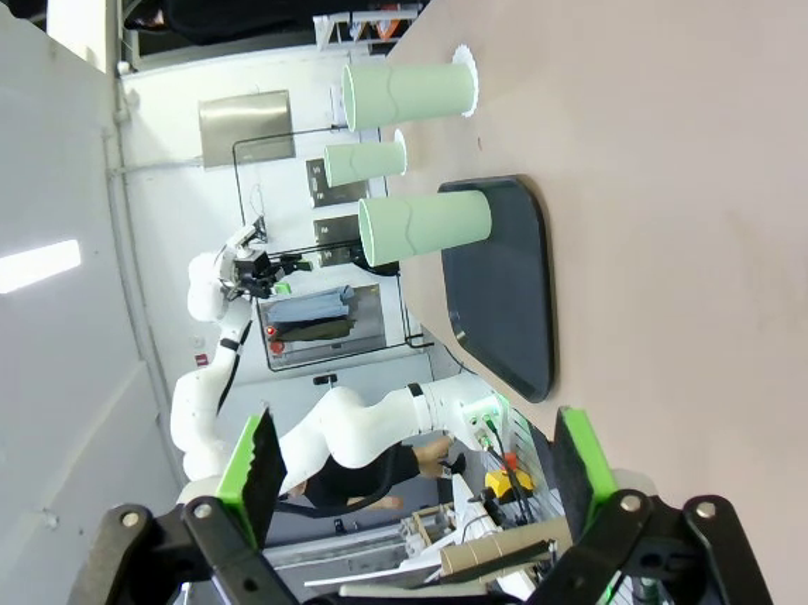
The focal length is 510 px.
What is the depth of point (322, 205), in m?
4.307
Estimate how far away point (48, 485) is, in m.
2.048
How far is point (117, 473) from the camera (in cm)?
292.9
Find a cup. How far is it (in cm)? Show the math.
Position in the image: (401, 227)
Edges: (420, 196), (431, 252)
Size in pixels = sqrt((431 - 420)^2 + (252 - 196)^2) = 57 px
Actual size ≈ 6.9 cm
Distance = focal length * actual size / size in pixels = 510 * 6.9 / 57 = 61.7 cm
